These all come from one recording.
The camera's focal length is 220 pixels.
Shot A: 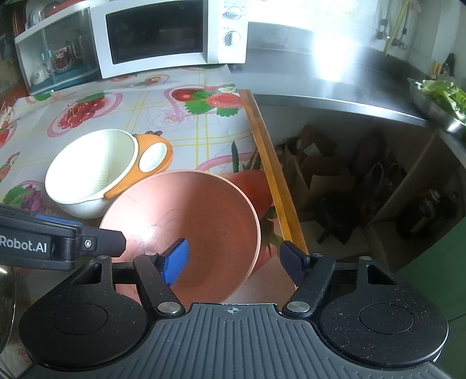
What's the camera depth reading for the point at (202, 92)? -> Approximately 40.3 centimetres.
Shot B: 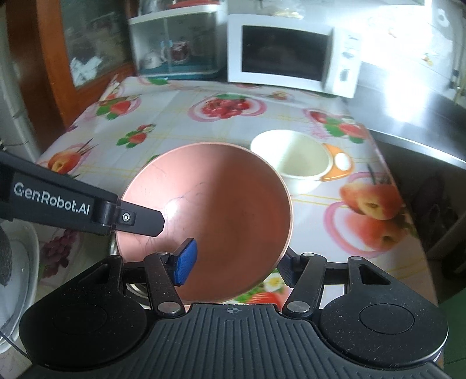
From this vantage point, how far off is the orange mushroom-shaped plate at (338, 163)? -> Approximately 27.6 centimetres.
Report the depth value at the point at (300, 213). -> Approximately 28.6 centimetres.
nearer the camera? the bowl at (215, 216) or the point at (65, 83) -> The bowl at (215, 216).
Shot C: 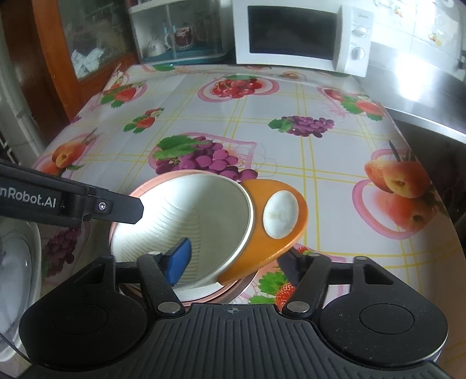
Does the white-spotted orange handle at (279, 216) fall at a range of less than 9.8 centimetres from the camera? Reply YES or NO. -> NO.
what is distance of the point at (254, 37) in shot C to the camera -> Approximately 54.6 centimetres.
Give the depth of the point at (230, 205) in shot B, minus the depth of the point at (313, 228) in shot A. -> -93.6 centimetres.
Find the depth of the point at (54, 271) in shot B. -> Approximately 20.8 centimetres.
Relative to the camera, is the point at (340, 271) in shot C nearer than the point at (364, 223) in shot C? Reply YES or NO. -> YES.
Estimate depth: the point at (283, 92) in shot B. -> Approximately 64.0 centimetres.
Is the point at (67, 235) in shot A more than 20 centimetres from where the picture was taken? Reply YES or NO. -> NO.
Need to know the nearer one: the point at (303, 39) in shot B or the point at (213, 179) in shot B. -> The point at (213, 179) in shot B.
